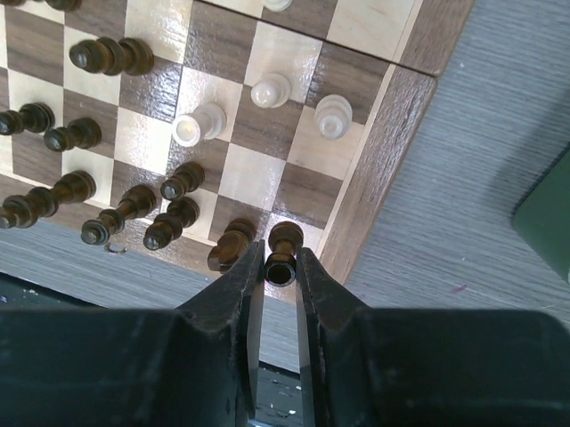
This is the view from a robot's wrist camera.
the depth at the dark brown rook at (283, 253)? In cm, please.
About 14.3 cm from the camera.

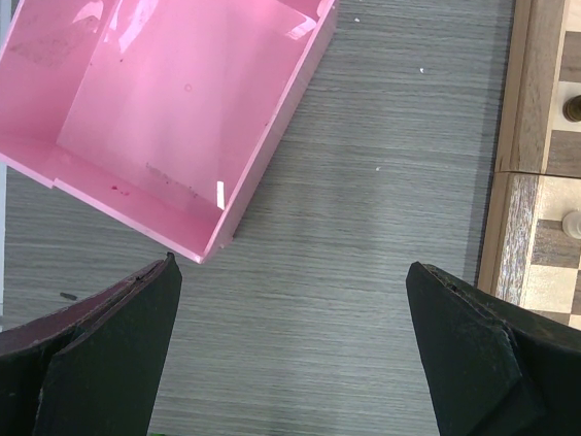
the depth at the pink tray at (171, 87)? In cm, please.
About 28.3 cm from the camera.

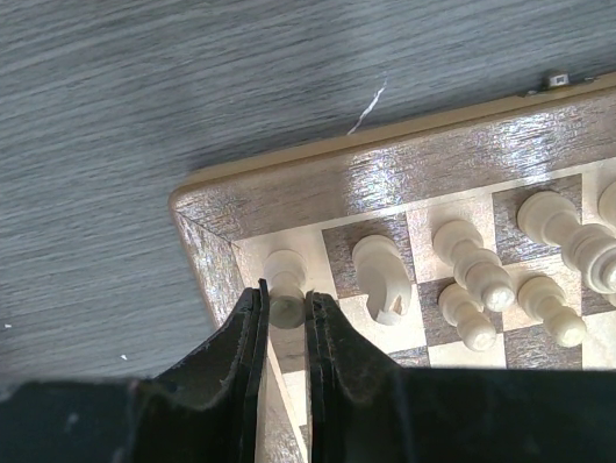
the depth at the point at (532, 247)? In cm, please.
About 16.7 cm from the camera.

